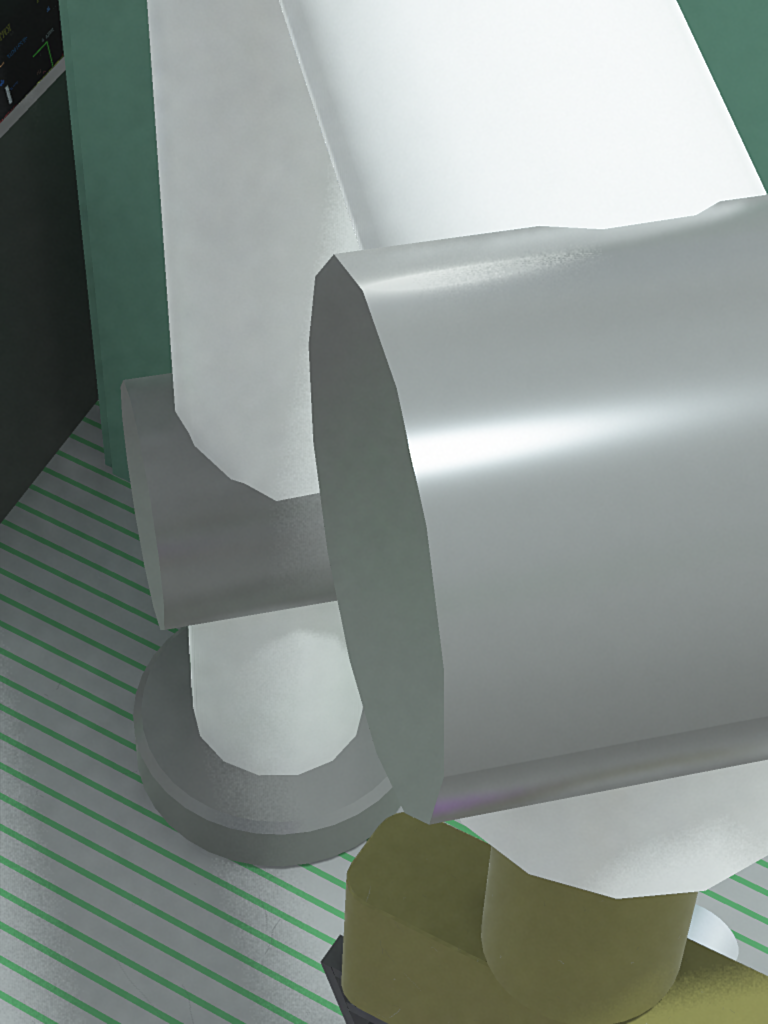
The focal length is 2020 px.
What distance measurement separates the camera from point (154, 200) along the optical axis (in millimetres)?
901

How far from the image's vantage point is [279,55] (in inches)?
24.59

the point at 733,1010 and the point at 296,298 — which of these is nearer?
the point at 733,1010

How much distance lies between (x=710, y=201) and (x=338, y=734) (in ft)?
1.87

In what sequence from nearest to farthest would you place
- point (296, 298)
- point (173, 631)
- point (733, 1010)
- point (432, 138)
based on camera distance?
1. point (432, 138)
2. point (733, 1010)
3. point (296, 298)
4. point (173, 631)

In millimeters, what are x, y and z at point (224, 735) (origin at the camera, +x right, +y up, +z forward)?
(-71, -99, 896)

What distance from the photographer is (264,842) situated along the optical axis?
0.90 metres

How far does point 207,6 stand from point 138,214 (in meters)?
0.30

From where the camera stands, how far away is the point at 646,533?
31.7 centimetres

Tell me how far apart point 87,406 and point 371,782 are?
0.30m

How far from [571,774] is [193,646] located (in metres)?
0.55

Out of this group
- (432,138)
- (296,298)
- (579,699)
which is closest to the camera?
(579,699)

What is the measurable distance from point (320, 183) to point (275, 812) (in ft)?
1.10

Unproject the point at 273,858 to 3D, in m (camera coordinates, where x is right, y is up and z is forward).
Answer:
(-0.050, -0.155, 0.908)

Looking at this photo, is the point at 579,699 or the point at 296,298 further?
the point at 296,298

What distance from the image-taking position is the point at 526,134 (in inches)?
14.42

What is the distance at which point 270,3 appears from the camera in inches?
24.03

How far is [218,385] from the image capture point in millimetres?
732

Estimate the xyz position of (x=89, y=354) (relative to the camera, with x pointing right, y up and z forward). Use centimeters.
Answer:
(-15.6, 8.3, 107.2)

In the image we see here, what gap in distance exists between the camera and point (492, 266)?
0.34 meters

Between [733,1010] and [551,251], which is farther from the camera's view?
[733,1010]

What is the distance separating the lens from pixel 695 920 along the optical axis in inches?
24.39

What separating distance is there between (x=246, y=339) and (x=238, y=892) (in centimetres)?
30.5
